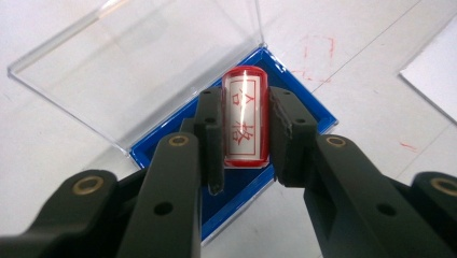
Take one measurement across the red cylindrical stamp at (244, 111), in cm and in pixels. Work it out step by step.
Physical size ≈ 4.6 cm
Edge pixels: (244, 66), (246, 167)
Size in pixels = √((246 - 244)² + (167 - 66)²) = 101 px
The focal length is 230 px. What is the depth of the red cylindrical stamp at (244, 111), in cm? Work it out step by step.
Distance from the camera = focal length × physical size / size in pixels = 230 × 4.6 / 101 = 10.5 cm
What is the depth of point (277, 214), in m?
0.174
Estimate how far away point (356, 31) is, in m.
0.207
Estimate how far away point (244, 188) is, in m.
0.164
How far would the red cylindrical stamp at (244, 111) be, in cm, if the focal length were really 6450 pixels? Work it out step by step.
Distance from the camera = focal length × physical size / size in pixels = 6450 × 4.6 / 101 = 293.8 cm
